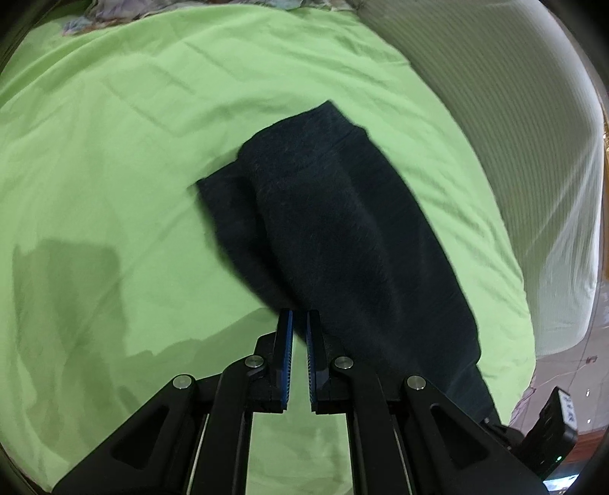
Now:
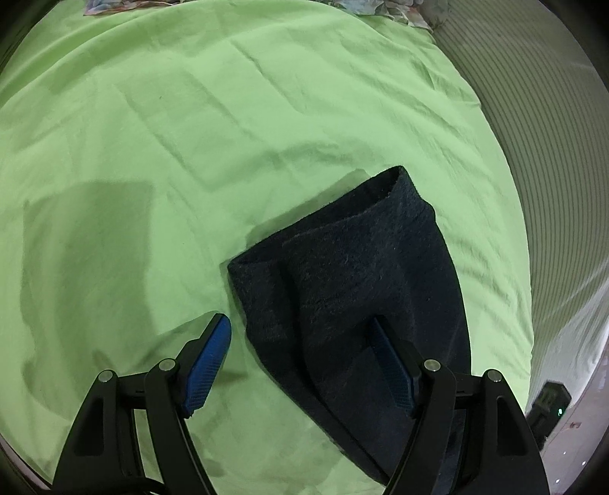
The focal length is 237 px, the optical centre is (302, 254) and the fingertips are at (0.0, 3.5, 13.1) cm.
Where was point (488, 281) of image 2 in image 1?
[452, 210]
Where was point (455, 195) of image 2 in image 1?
[393, 134]
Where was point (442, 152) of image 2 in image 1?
[373, 101]
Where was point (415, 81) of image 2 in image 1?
[338, 51]
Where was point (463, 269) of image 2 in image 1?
[420, 196]
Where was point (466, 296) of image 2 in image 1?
[430, 219]
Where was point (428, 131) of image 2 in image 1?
[355, 86]
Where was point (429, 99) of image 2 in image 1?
[354, 62]
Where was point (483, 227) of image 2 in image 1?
[430, 159]
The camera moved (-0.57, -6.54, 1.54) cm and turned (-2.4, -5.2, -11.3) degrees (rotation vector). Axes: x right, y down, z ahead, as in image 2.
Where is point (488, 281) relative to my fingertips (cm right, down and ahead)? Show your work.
Same point in image 1: (452, 210)
Lens distortion: too large to triangulate
Depth ≈ 23.8 cm
Right of the camera ≈ 24.6 cm
Down from the camera ≈ 3.6 cm
Offset = (right, down, depth) - fingertips = (24.6, 3.6, 23.8) - (0.0, 3.5, 13.1) = (24.6, 0.1, 10.7) cm
Would closing now pinch that exact spot? no
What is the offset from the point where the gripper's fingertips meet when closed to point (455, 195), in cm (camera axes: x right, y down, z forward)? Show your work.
Same point in image 1: (393, 134)
Lens distortion: too large to triangulate
Depth ≈ 20.6 cm
Right of the camera ≈ 16.3 cm
Down from the camera ≈ -6.2 cm
Offset = (right, down, depth) - fingertips = (16.3, -6.2, 20.6) - (0.0, 3.5, 13.1) = (16.3, -9.7, 7.5) cm
Would closing now pinch that exact spot? no
